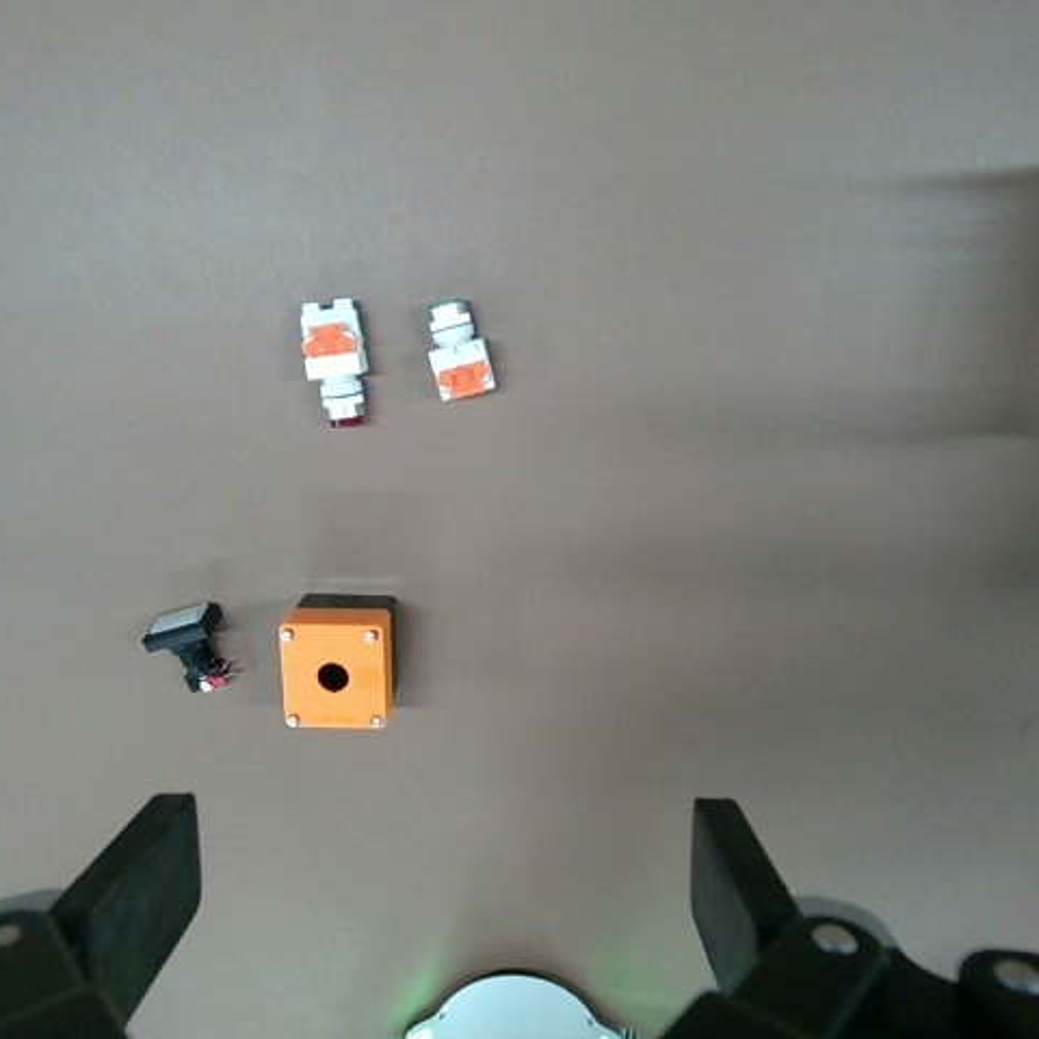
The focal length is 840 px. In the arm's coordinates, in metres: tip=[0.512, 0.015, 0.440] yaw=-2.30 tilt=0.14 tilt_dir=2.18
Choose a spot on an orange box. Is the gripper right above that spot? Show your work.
Orange box: at (334, 665)
Going straight down, the gripper lands at: (502, 479)
Offset right in the image ~ -0.119 m
Offset up in the image ~ -0.124 m
Image right, in the arm's axes = (cos(yaw), sin(yaw)) = (cos(-2.30), sin(-2.30)) = (-0.666, -0.746)
Image up, in the arm's axes = (-sin(yaw), cos(yaw)) = (0.746, -0.666)
Move = offset right * image right + offset up * image up = -0.119 * (-0.666, -0.746) + (-0.124) * (0.746, -0.666) = (-0.013, 0.171) m
New position = tip + move = (0.512, 0.015) + (-0.013, 0.171) = (0.499, 0.186) m
Length of the move = sqrt((-0.013)**2 + 0.171**2) = 0.171 m
Lined up (within 0.02 m)? 0.171 >= 0.02, so no
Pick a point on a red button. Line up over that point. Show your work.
Red button: at (334, 356)
Going straight down, the gripper lands at: (502, 479)
Offset right in the image ~ -0.109 m
Offset up in the image ~ 0.089 m
Image right, in the arm's axes = (cos(yaw), sin(yaw)) = (cos(-2.30), sin(-2.30)) = (-0.666, -0.746)
Image up, in the arm's axes = (-sin(yaw), cos(yaw)) = (0.746, -0.666)
Move = offset right * image right + offset up * image up = -0.109 * (-0.666, -0.746) + 0.089 * (0.746, -0.666) = (0.139, 0.022) m
New position = tip + move = (0.512, 0.015) + (0.139, 0.022) = (0.651, 0.037) m
Length of the move = sqrt(0.139**2 + 0.022**2) = 0.141 m
Already lined up (within 0.02 m)? 0.141 >= 0.02, so no
